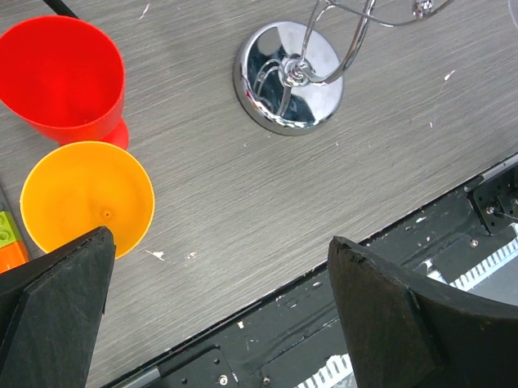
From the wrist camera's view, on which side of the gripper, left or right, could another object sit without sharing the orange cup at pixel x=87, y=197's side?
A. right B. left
A
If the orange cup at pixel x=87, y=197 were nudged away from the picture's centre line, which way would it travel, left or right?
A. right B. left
B
